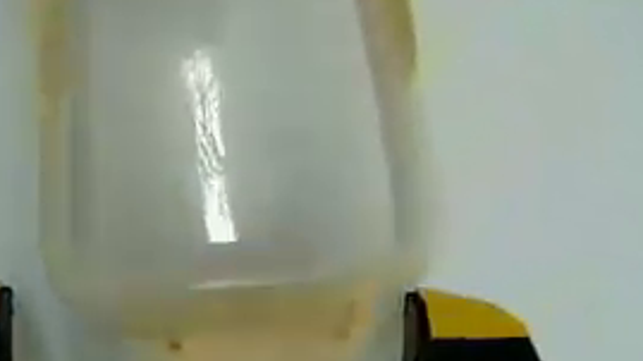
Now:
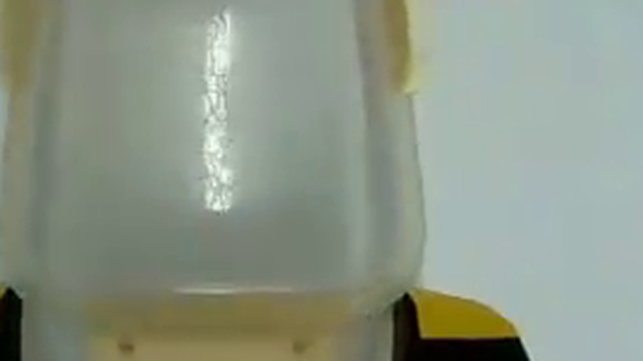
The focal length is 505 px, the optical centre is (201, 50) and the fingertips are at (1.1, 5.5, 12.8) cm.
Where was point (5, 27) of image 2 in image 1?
[37, 55]
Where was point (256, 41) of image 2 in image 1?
[265, 53]
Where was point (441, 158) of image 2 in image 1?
[447, 153]
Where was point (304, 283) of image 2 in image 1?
[328, 275]
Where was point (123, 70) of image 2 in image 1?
[139, 83]
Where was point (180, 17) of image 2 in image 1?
[190, 31]
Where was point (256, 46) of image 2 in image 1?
[265, 57]
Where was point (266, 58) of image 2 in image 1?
[275, 68]
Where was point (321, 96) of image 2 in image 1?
[332, 100]
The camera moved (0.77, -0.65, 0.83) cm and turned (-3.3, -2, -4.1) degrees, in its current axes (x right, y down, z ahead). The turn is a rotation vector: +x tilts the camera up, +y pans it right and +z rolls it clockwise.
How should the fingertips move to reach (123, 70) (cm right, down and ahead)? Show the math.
Match in image 1: (139, 83)
Lens distortion: small
With the camera's turn undone = (139, 83) rotated by (3.3, 2, 4.1) degrees = (156, 50)
Disparity in x = 156 − 123 = 33 px
Pixels from centre = 156 − 201 = -45 px
Depth = (focal length × move right − pixels from centre × move ahead) / disparity = (505 × 0.77 − (-45) × 0.83) / 33 = (388.85 − (-37.35)) / 33 = 426.2 / 33 = 12.9 cm
Right of the camera = (x − centre x) × depth / focal length = (123 − 201) × 12.9 / 505 = -2.0 cm
Down from the camera = (y − centre y) × depth / focal length = (70 − 50) × 12.9 / 505 = 0.5 cm
From the fingertips = (right, down, depth) − fingertips = (-2.0, 0.5, 12.9) − (1.1, 5.5, 12.8) = (-3.1, -5.0, 0.1) cm
Between the fingers? no
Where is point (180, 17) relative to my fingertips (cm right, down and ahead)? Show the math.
Match in image 1: (190, 31)
Lens distortion: small
With the camera's turn undone = (190, 31) rotated by (3.3, 2, 4.1) degrees = (210, 2)
Disparity in x = 210 − 180 = 30 px
Pixels from centre = 210 − 201 = 9 px
Depth = (focal length × move right − pixels from centre × move ahead) / disparity = (505 × 0.77 − 9 × 0.83) / 30 = (388.85 − 7.47) / 30 = 381.38 / 30 = 12.7 cm
Right of the camera = (x − centre x) × depth / focal length = (180 − 201) × 12.7 / 505 = -0.5 cm
Down from the camera = (y − centre y) × depth / focal length = (17 − 50) × 12.7 / 505 = -0.8 cm
From the fingertips = (right, down, depth) − fingertips = (-0.5, -0.8, 12.7) − (1.1, 5.5, 12.8) = (-1.6, -6.3, -0.1) cm
Between the fingers? no
